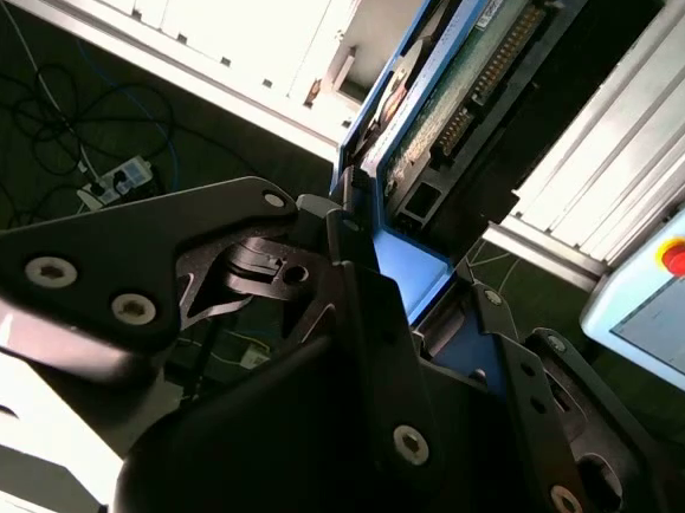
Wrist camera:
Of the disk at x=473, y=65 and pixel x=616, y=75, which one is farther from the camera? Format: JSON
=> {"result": "pixel x=616, y=75"}
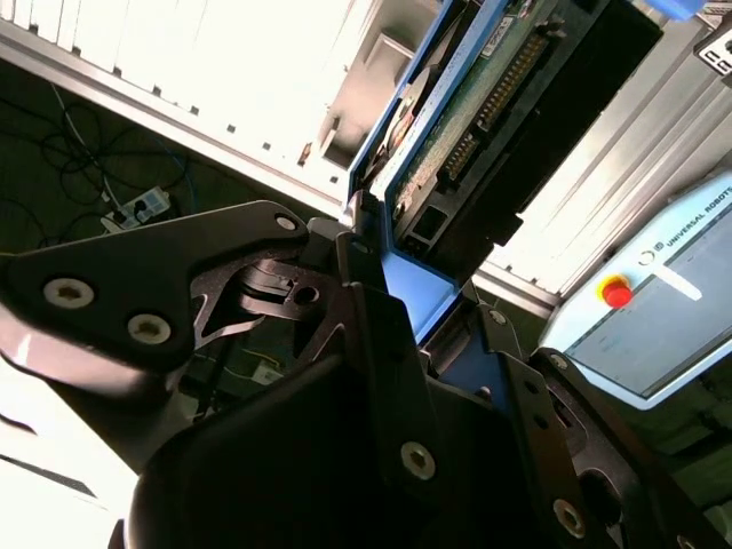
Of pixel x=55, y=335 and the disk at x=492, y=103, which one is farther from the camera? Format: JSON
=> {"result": "disk at x=492, y=103"}
